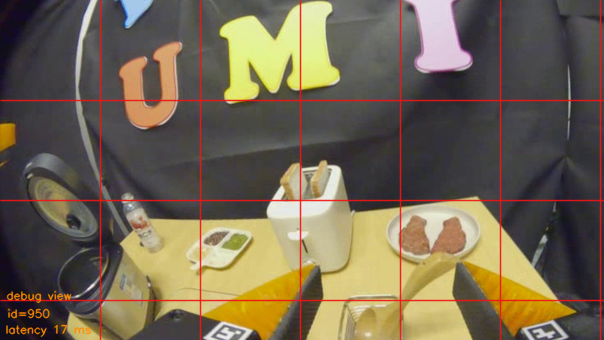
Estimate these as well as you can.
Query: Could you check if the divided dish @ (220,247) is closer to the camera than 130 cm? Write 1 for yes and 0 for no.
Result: 1
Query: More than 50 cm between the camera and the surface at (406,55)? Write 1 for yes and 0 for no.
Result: 1
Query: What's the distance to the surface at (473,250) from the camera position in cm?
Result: About 41.6 cm.
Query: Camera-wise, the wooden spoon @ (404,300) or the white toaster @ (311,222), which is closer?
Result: That's the wooden spoon.
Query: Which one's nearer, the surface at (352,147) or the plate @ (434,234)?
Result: Pretty sure it's the plate @ (434,234).
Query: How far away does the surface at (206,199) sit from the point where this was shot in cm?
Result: Approximately 91.5 cm.
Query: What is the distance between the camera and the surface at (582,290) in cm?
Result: The camera is 43.0 cm from the surface at (582,290).
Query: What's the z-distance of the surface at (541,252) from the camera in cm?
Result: Looks like 68.6 cm.
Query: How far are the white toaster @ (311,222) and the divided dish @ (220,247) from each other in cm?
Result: ~34.1 cm
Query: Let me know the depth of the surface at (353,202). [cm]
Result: That's 80.4 cm.
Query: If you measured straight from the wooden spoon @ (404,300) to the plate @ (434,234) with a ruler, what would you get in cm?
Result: roughly 30.1 cm
